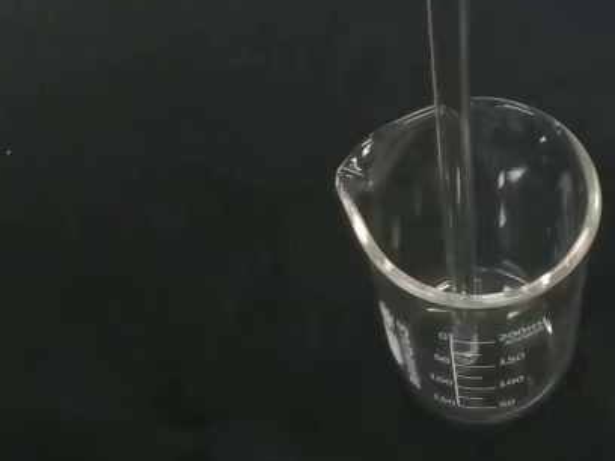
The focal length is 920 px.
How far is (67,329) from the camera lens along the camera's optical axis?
0.36 m

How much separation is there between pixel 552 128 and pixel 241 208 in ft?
0.52

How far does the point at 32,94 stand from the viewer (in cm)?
43.9

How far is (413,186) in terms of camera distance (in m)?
0.28

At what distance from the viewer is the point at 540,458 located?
0.31 m

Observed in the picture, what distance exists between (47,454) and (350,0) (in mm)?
242

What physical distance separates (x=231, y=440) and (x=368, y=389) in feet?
0.17

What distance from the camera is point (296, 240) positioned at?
0.37 metres

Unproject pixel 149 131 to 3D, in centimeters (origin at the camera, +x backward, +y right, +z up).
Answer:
(-41.4, -7.0, 4.4)

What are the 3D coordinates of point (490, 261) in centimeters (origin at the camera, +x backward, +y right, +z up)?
(-31.8, 6.4, -1.1)

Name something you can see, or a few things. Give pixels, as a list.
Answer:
- clear glass beaker (474, 261)
- thin glass rod (448, 92)

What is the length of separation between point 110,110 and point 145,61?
3.2 centimetres

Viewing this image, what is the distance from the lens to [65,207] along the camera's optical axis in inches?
15.69

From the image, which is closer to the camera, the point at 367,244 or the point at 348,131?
the point at 367,244

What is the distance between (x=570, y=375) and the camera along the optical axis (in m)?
0.32

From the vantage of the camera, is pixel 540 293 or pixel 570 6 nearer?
pixel 540 293

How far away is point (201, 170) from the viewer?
1.301 feet

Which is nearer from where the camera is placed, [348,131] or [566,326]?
[566,326]
